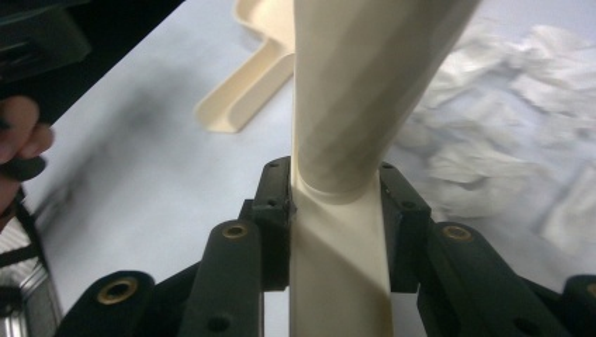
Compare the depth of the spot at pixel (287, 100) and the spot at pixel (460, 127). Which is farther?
The spot at pixel (287, 100)
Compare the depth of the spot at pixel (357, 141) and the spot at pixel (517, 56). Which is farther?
The spot at pixel (517, 56)
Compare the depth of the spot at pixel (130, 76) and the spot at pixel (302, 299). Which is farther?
The spot at pixel (130, 76)
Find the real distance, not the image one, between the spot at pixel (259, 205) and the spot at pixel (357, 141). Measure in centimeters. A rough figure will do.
3 cm
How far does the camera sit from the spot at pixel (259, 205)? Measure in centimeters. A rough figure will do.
8 cm
